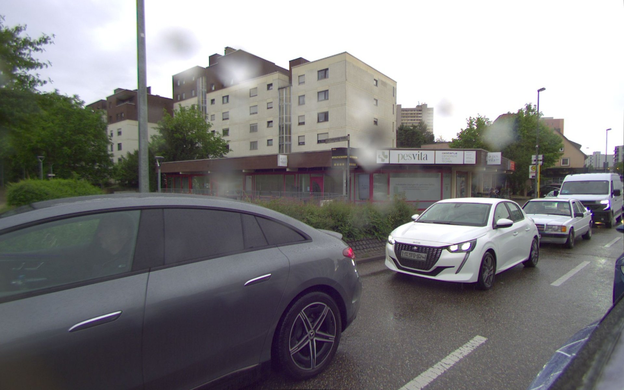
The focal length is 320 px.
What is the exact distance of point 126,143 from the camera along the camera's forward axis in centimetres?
5931

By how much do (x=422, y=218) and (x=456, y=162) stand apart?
1647 centimetres

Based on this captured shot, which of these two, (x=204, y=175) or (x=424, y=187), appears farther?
(x=204, y=175)

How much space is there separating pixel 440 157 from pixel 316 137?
24.3 metres

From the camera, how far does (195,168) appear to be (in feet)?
106

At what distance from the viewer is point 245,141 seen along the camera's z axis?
5225cm

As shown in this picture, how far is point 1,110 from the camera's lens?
5.29m

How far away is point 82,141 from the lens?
35.5 meters

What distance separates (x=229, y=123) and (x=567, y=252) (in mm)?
52177

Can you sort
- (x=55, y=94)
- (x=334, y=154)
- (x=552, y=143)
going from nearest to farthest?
(x=55, y=94) < (x=334, y=154) < (x=552, y=143)

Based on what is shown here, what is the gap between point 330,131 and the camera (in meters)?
41.8

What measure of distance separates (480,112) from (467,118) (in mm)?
1652

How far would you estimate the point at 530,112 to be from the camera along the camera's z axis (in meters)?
45.8

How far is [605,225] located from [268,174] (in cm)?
2169

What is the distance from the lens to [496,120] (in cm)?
4581

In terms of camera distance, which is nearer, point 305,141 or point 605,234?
point 605,234

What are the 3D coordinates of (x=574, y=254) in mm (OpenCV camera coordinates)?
(6604, 1505, 7985)

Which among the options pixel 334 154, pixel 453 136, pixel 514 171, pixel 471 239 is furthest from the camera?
pixel 453 136

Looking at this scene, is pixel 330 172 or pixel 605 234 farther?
pixel 330 172

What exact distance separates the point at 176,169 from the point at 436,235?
33.5 meters

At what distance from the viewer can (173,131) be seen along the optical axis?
3867cm

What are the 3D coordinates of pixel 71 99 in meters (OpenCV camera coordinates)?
(-4.66, -1.73, 6.35)

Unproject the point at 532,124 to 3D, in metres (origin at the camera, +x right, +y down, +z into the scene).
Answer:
(27.91, -8.00, 40.03)
